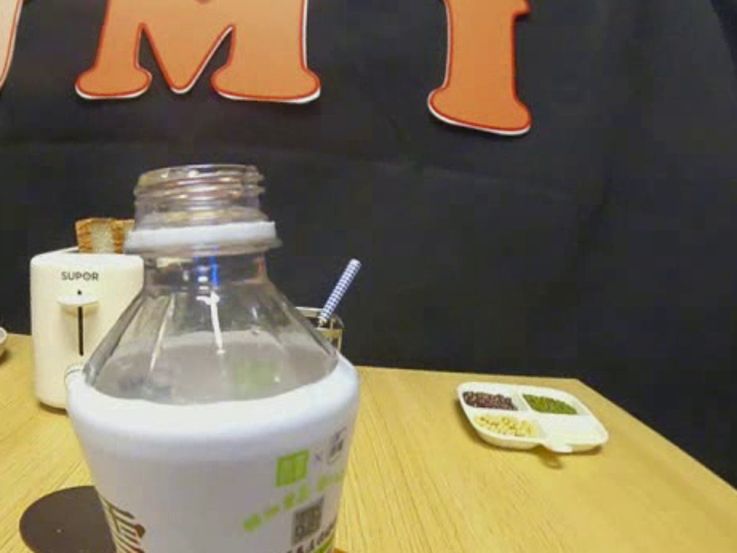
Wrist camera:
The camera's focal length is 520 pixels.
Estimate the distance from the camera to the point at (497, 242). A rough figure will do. Roughly 700 millimetres.
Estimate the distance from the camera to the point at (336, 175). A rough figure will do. Roughly 661 millimetres.
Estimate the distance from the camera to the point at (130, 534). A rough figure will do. Roughly 79 millimetres.
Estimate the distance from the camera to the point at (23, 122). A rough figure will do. Roughly 613 millimetres.
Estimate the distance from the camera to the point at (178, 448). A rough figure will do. Roughly 71 millimetres.
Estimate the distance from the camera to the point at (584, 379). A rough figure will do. Roughly 746 millimetres.
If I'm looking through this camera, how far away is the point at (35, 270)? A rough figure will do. Roughly 380 millimetres.
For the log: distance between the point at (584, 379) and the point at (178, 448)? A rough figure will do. Roughly 779 millimetres.
